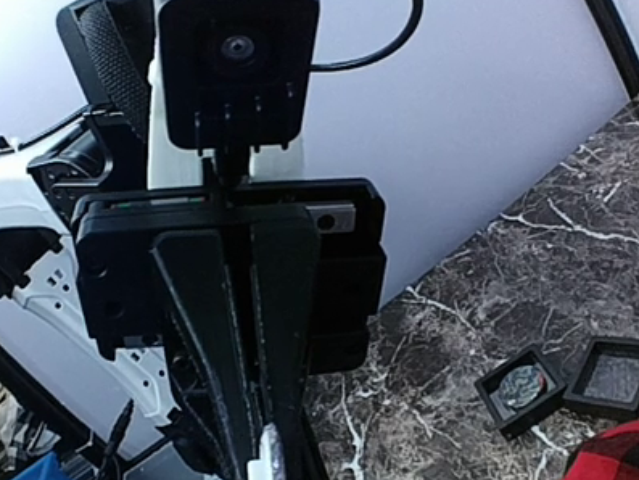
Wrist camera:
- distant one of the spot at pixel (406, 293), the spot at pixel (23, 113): the spot at pixel (406, 293)
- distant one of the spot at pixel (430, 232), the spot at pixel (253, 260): the spot at pixel (430, 232)
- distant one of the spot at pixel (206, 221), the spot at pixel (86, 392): the spot at pixel (86, 392)
